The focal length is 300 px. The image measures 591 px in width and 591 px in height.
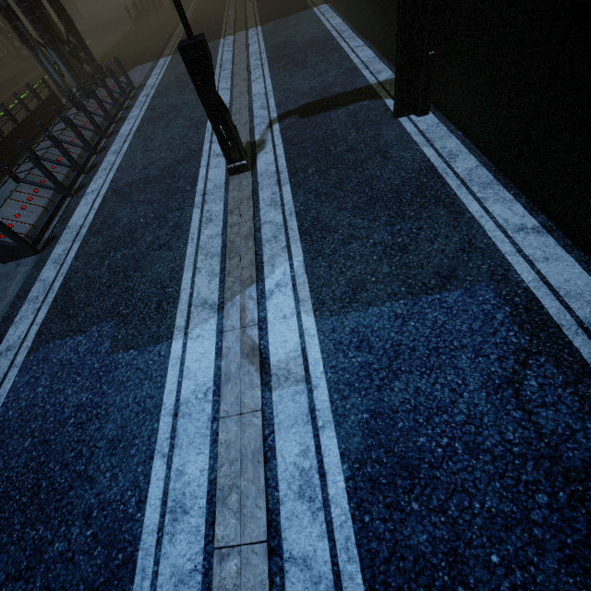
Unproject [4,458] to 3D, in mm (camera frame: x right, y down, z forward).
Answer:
(-3990, 2232, 4047)

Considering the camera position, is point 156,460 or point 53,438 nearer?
point 156,460

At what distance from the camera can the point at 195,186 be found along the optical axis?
7.21 meters

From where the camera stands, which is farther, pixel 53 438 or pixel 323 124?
pixel 323 124

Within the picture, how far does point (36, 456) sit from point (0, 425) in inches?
40.3

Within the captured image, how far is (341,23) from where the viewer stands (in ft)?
41.2

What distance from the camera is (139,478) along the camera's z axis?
3.50m

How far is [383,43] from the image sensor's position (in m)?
9.15

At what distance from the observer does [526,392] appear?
123 inches

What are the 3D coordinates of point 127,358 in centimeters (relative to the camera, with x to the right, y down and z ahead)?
(-260, 98, 458)

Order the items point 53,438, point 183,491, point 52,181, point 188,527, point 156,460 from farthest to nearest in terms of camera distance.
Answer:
point 52,181
point 53,438
point 156,460
point 183,491
point 188,527

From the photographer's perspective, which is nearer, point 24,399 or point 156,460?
point 156,460

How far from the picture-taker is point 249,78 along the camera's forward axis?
11141mm

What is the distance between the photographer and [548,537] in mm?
2486

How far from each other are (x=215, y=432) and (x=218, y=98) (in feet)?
21.2

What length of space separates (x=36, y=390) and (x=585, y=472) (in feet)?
22.8

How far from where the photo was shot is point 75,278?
6109mm

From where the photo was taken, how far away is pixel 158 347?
458cm

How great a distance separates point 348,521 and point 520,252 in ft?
13.3

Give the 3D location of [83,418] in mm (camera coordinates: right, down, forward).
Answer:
(-2964, 1724, 4133)

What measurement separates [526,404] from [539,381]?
0.32m

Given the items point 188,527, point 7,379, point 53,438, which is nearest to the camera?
point 188,527

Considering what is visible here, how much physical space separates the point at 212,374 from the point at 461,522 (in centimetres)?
317
